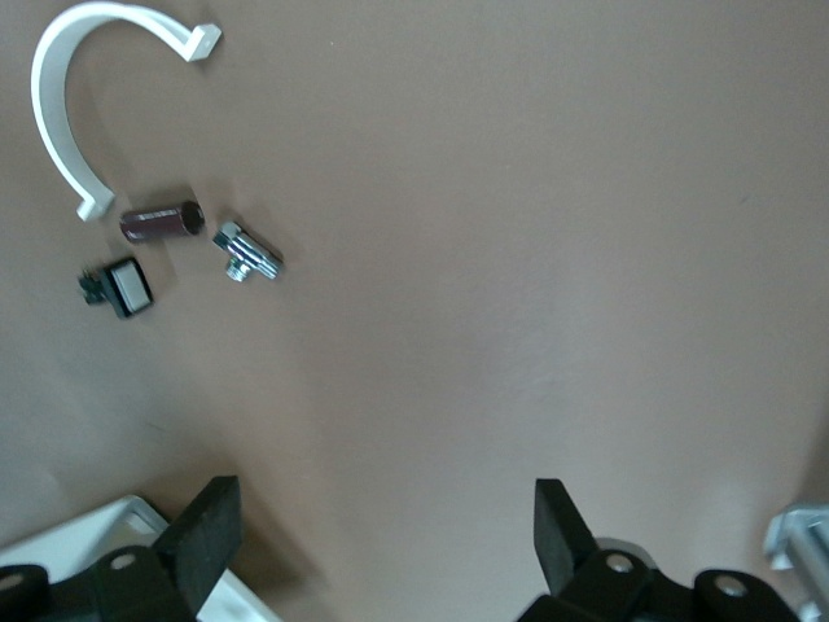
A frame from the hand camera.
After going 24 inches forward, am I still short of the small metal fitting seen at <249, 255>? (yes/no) No.
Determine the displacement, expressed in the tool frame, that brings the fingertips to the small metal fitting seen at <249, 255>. You'd move 5.2 inches left, 3.5 inches up and 10.5 inches forward.
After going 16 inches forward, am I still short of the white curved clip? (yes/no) No.
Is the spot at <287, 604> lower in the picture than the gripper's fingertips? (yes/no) Yes.
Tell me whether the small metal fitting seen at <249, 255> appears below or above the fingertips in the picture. In the picture, the small metal fitting seen at <249, 255> is above the fingertips.
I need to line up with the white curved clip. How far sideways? From here, 5.8 inches left.
